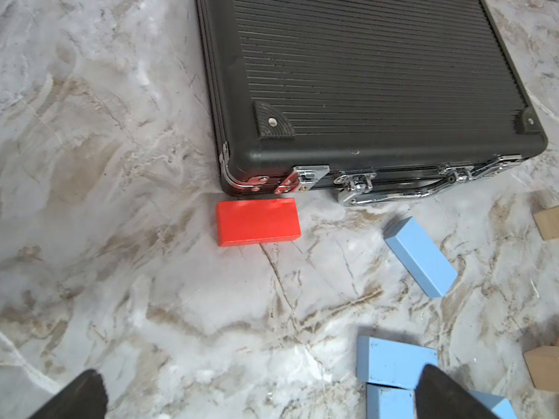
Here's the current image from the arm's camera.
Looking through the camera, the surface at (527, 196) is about 364 mm away.
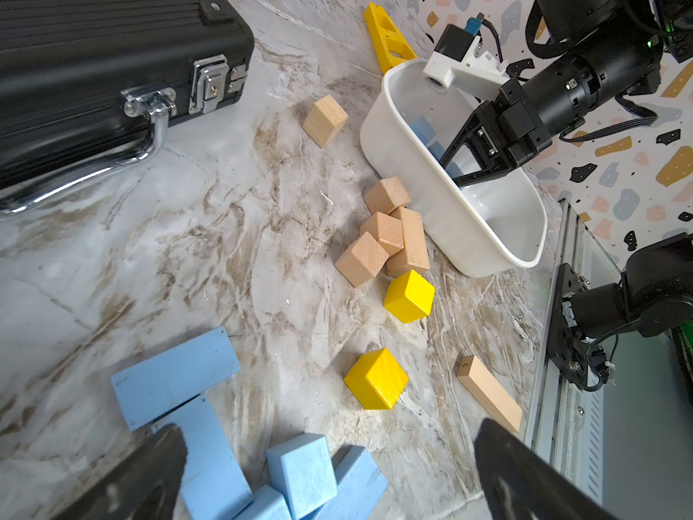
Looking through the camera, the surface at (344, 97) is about 365 mm away.
